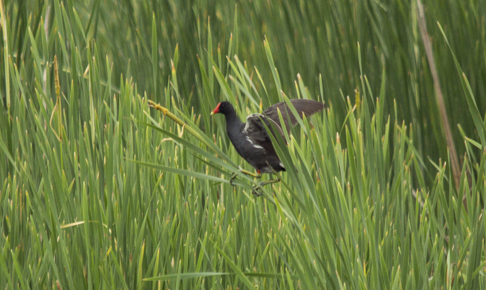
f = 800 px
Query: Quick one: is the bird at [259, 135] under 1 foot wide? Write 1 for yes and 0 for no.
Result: 1
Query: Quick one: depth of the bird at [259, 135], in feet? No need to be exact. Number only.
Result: 7
